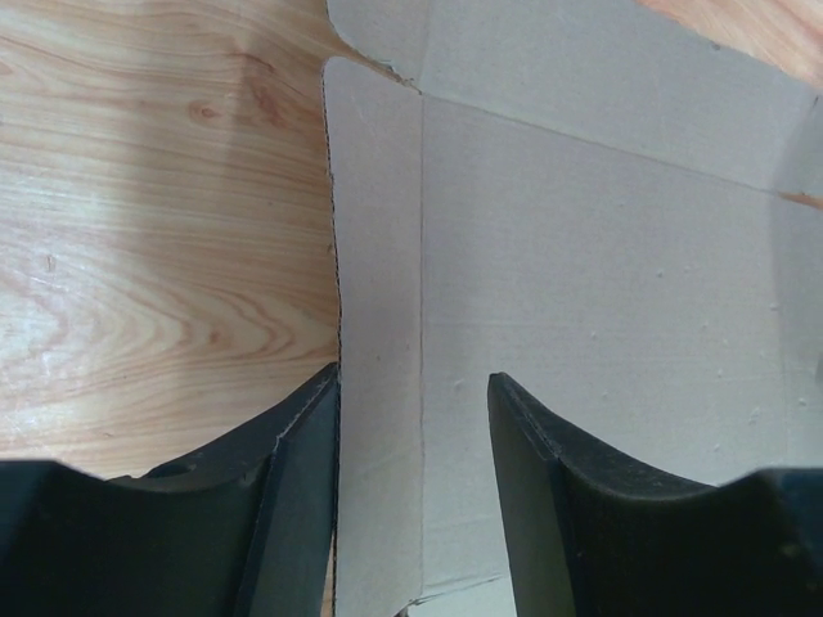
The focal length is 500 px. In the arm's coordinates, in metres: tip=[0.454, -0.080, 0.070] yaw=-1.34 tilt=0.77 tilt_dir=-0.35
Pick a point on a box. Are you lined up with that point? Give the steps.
Box: at (563, 217)
Going straight down, the gripper lands at: (356, 330)
Error right in the image: about 0.099 m
Error up in the image: about 0.041 m
Image right, in the arm's axes = (cos(yaw), sin(yaw)) = (cos(-1.34), sin(-1.34)) = (0.229, -0.973)
Image up, in the arm's axes = (-sin(yaw), cos(yaw)) = (0.973, 0.229)
Move = error right * image right + error up * image up = 0.099 * (0.229, -0.973) + 0.041 * (0.973, 0.229) = (0.063, -0.087) m
Goal = tip + move = (0.454, -0.080) + (0.063, -0.087) = (0.517, -0.167) m
Distance to move = sqrt(0.063^2 + (-0.087)^2) = 0.107 m
Lined up (within 0.02 m)? 0.107 >= 0.02, so no
